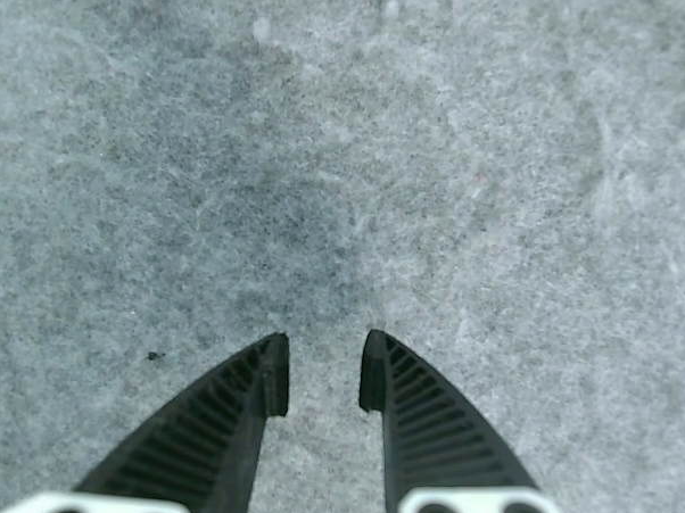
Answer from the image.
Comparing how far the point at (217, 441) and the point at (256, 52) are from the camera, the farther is the point at (256, 52).
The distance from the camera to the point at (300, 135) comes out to 14.6 centimetres.
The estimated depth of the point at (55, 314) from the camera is 14.7 centimetres.
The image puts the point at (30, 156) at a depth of 14.8 centimetres.
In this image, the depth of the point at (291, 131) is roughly 14.6 centimetres.
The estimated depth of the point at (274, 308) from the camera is 14.5 centimetres.
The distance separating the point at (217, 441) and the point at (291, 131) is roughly 8.8 centimetres.
